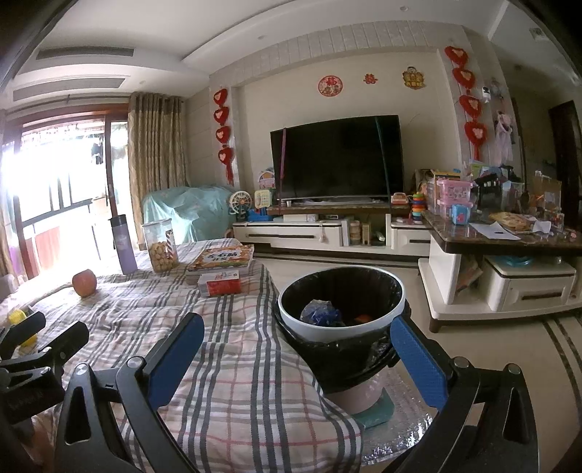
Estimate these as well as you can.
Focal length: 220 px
Query: Which of these is closer to the viewer: the crumpled blue wrapper at pixel [322, 313] or the spot at pixel [433, 274]?
Result: The crumpled blue wrapper at pixel [322, 313]
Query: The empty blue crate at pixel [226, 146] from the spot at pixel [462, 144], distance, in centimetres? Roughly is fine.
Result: Empty blue crate not visible
Query: the depth at the spot at pixel [376, 248], in centimetres? Roughly is fine.
Result: 171 centimetres
Query: Does this frame include the trash bin?
Result: Yes
Query: I want to know how far the spot at pixel [182, 231] is from the spot at pixel [419, 112]. Give it in centimetres. Roughly is fine.
Result: 248 centimetres
